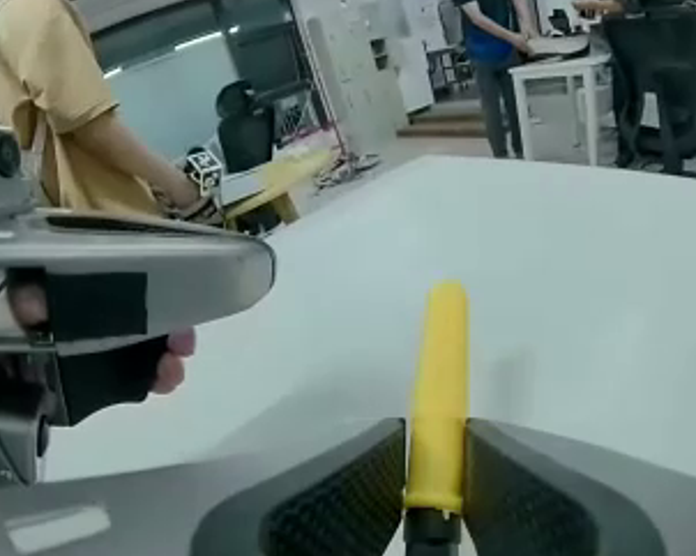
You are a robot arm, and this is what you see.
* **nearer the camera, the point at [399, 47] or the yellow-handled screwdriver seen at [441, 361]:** The yellow-handled screwdriver seen at [441, 361].
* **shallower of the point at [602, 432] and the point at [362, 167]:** The point at [602, 432].
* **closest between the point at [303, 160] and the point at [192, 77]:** The point at [303, 160].
